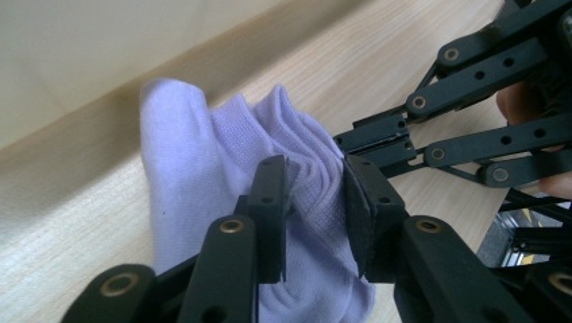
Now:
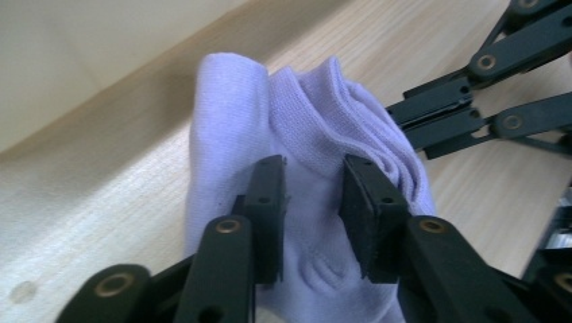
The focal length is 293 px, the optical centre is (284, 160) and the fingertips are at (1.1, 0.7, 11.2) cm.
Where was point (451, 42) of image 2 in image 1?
[400, 79]
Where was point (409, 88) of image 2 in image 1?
[358, 119]
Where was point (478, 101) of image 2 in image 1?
[412, 135]
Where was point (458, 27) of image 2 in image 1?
[406, 67]
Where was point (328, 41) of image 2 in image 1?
[288, 75]
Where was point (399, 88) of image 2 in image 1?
[351, 119]
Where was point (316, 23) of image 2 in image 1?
[277, 59]
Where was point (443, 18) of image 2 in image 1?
[393, 58]
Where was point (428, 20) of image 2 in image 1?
[380, 60]
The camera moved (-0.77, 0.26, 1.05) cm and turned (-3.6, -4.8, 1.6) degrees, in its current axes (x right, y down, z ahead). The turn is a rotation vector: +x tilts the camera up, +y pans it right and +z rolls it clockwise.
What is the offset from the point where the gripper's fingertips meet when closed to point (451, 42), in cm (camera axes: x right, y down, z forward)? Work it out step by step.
In image 1: (400, 79)
Lens distortion: small
With the camera's turn undone = (400, 79) rotated by (3.6, 4.8, -1.6) degrees = (429, 51)
Parallax in x = 429 - 451 = -22 px
Pixels from centre = 429 - 284 = 145 px
Depth = (focal length * move right - pixels from centre * move ahead) / parallax = (293 * (-0.77) - 145 * 1.05) / (-22) = (-225.61 - 152.25) / (-22) = -377.86 / (-22) = 17.2 cm
Right of the camera ~ 9.9 cm
Down from the camera ~ -7.1 cm
From the fingertips = (right, down, depth) - fingertips = (9.9, -7.1, 17.2) - (1.1, 0.7, 11.2) = (8.8, -7.8, 6.0) cm
Would closing now pinch that exact spot? no
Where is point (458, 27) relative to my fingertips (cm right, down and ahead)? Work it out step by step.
In image 1: (406, 67)
Lens distortion: small
With the camera's turn undone = (406, 67) rotated by (3.6, 4.8, -1.6) degrees = (436, 38)
Parallax in x = 436 - 458 = -22 px
Pixels from centre = 436 - 284 = 152 px
Depth = (focal length * move right - pixels from centre * move ahead) / parallax = (293 * (-0.77) - 152 * 1.05) / (-22) = (-225.61 - 159.6) / (-22) = -385.21 / (-22) = 17.5 cm
Right of the camera ~ 10.5 cm
Down from the camera ~ -8.1 cm
From the fingertips = (right, down, depth) - fingertips = (10.5, -8.1, 17.5) - (1.1, 0.7, 11.2) = (9.4, -8.8, 6.3) cm
Would closing now pinch that exact spot? no
